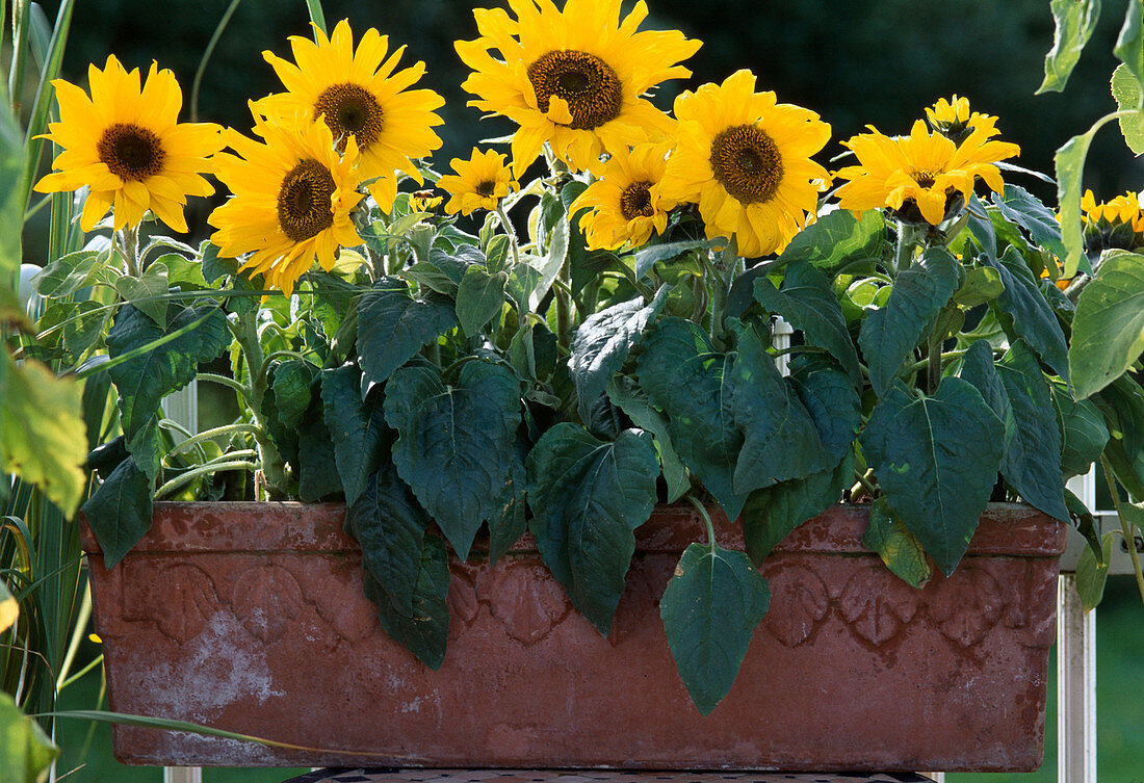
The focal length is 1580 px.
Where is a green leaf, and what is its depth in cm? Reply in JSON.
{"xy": [590, 511], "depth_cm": 92.1}
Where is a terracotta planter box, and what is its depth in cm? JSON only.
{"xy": [546, 660], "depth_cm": 97.9}
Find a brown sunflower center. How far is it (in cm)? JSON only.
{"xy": [578, 85], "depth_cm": 95.9}
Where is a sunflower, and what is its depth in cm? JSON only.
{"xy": [359, 102], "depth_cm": 97.8}
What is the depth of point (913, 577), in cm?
95.0
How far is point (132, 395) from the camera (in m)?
0.935
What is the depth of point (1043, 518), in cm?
95.9
